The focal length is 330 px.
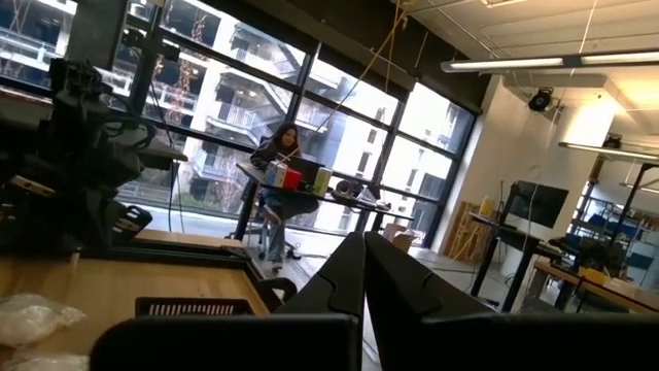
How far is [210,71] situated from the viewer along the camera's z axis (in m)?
3.387

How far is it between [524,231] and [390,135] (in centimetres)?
208.3

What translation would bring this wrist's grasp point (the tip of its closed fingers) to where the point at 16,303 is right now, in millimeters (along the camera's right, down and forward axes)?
(-398, 125, 291)

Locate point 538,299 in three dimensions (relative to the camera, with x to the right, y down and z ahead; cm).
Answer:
(158.6, 89.6, 259.5)

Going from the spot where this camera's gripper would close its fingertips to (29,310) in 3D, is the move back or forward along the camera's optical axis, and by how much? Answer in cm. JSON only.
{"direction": "forward", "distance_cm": 28.3}

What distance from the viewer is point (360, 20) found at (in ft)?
12.348

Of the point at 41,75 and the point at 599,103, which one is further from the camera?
the point at 599,103

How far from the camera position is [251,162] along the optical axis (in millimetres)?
2992

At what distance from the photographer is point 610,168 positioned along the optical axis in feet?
15.599

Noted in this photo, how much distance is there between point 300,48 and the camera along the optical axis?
3671 mm

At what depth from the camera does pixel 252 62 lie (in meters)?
3.540

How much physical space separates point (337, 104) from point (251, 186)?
6.322ft

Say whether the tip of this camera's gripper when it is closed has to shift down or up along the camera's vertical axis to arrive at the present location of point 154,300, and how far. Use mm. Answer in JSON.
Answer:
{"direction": "down", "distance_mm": 138}

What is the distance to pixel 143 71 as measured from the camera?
1.388 metres

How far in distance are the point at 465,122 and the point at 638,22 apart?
2325 mm

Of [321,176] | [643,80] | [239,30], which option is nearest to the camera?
[321,176]

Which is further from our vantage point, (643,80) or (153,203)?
(643,80)

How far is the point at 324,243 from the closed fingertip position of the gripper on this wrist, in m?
3.983

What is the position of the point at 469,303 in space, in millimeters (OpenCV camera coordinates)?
(24, 21, 60)

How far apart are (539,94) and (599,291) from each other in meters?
3.631

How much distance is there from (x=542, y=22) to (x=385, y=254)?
4.220 m

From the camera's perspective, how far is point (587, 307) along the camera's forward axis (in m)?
3.027

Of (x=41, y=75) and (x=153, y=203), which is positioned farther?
(x=153, y=203)

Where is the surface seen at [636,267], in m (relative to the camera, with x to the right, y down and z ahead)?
(3.913, 1.069, 4.291)

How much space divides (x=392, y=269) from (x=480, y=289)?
4276 mm

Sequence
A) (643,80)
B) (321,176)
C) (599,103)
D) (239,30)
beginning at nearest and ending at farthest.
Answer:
(321,176) < (239,30) < (643,80) < (599,103)

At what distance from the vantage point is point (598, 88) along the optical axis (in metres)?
4.140
